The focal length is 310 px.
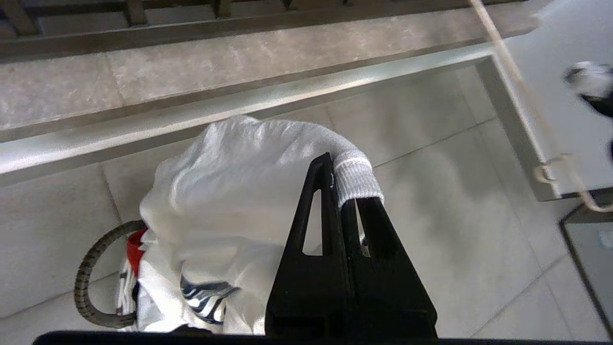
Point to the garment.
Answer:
[225,192]

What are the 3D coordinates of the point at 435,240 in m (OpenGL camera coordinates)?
(0.410, -0.198, -0.992)

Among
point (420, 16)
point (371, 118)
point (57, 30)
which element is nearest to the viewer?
point (57, 30)

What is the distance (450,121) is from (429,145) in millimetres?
152

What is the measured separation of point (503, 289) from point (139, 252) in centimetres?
115.6

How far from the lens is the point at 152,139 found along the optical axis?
686 millimetres

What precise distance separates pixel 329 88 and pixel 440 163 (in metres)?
0.490

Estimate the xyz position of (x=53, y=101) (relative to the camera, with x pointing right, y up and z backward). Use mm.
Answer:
(-356, 108, -432)

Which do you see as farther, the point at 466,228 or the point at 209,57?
the point at 466,228

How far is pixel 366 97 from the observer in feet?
3.259

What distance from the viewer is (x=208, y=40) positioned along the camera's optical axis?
535mm

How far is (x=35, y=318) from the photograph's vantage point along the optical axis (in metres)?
0.588

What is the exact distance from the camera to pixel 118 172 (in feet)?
2.267

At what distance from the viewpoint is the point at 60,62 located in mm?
443

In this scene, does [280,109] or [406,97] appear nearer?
[280,109]

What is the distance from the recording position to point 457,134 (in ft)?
3.676

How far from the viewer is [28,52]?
407 mm

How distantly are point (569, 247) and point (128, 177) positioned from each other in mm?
1583
